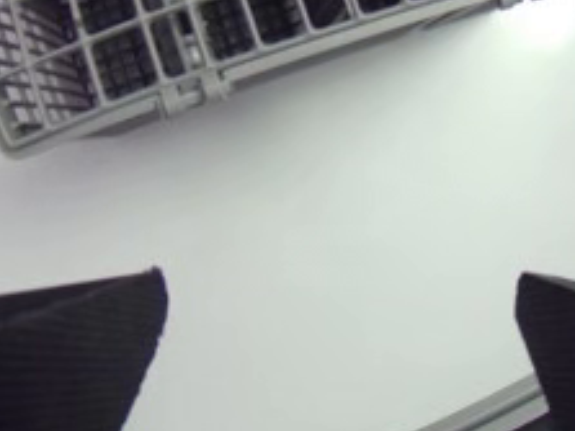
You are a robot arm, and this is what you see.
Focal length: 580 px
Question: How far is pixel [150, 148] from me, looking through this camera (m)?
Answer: It's roughly 0.271 m from the lens.

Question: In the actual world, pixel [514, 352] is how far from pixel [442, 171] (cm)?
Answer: Estimated: 11.1 cm.

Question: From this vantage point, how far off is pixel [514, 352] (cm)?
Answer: 29.9 cm, roughly.

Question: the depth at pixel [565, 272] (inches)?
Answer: Close to 11.6 in.

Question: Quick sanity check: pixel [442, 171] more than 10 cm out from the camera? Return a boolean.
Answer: True

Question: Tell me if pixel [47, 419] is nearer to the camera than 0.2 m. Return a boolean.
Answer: True

